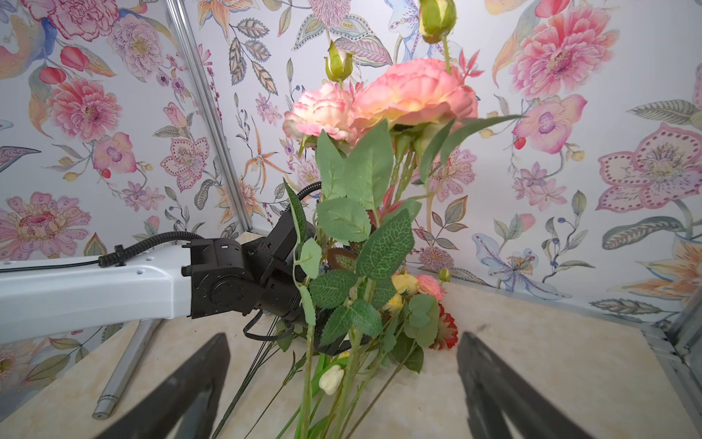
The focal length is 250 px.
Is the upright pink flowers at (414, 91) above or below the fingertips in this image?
above
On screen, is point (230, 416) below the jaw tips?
yep
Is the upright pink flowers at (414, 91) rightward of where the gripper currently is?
yep
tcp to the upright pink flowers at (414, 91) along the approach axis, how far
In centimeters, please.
10.2 cm
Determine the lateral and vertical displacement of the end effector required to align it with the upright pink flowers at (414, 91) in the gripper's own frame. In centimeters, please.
4.2 cm right, 8.2 cm up
